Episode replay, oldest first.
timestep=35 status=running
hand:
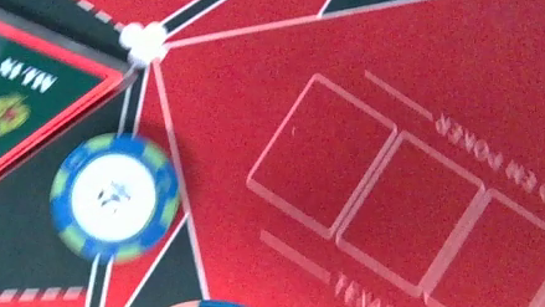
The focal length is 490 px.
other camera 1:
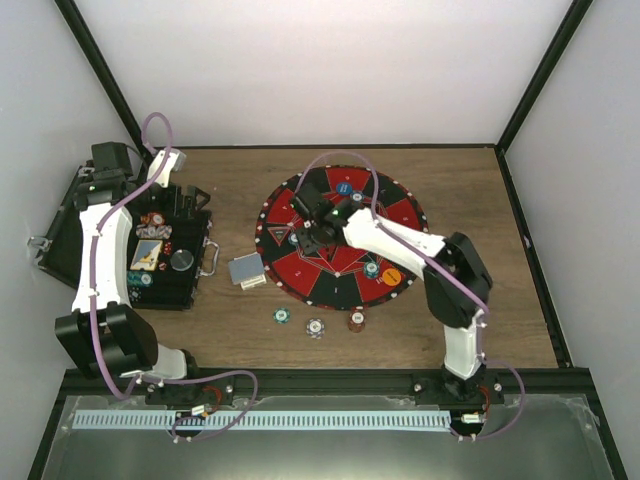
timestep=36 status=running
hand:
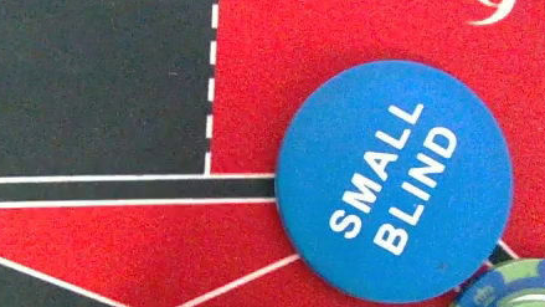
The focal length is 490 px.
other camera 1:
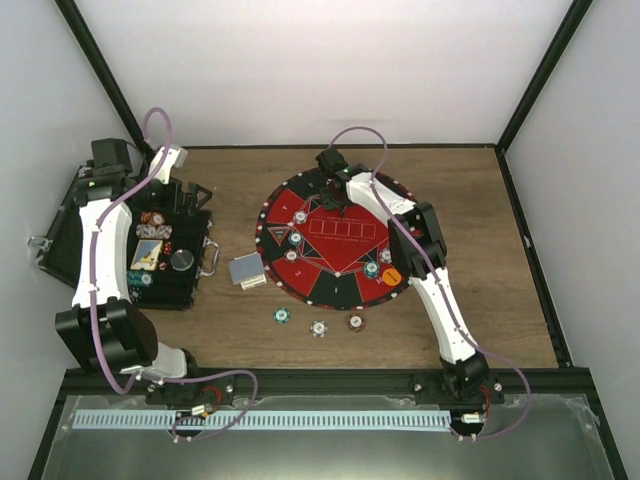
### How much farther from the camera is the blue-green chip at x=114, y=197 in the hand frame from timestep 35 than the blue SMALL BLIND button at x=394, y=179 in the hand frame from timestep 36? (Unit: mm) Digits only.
58

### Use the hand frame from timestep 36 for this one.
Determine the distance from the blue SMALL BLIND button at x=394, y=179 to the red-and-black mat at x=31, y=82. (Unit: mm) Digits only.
75

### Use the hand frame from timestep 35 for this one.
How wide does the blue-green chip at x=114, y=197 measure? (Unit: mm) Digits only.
41

